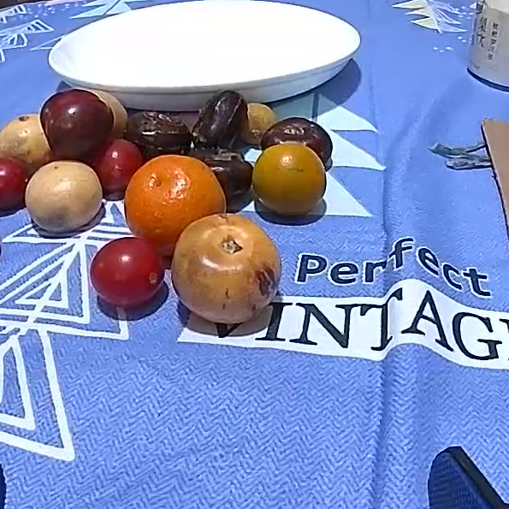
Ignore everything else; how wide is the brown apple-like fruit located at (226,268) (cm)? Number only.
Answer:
4.3
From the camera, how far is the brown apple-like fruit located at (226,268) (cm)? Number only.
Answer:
20.0
